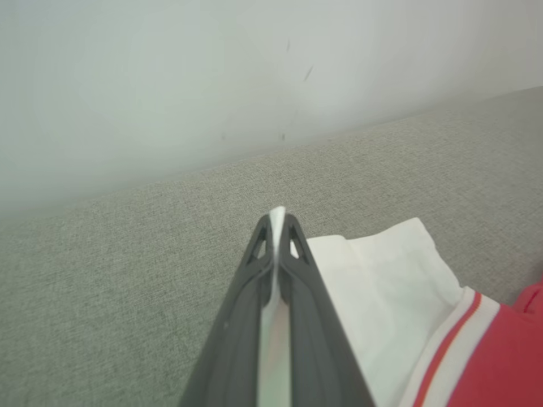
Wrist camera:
<question>Along the viewing direction, how far away is pixel (45,260)?</question>
<answer>16.2 centimeters</answer>
<question>How much distance separates the camera from the plain pale wall @ (136,85)?</question>
<answer>29.2 centimeters</answer>
<question>Tell which is farther away: pixel (481,238) or pixel (81,289).</question>
<answer>pixel (481,238)</answer>
<question>Between pixel (384,102) and pixel (33,306), which is nearer the lens?</question>
<answer>pixel (33,306)</answer>
